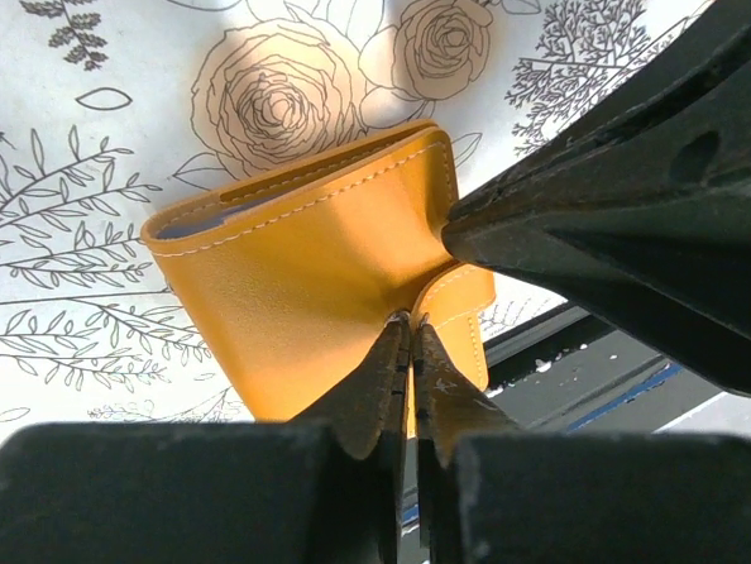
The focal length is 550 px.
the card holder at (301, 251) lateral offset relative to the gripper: Left 2.5 cm.
